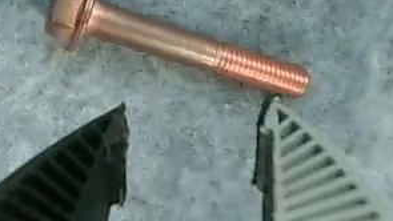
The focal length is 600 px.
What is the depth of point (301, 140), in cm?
11.6
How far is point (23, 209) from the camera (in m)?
0.10
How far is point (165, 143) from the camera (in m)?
0.17
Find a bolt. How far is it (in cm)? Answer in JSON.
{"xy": [169, 35], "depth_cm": 16.3}
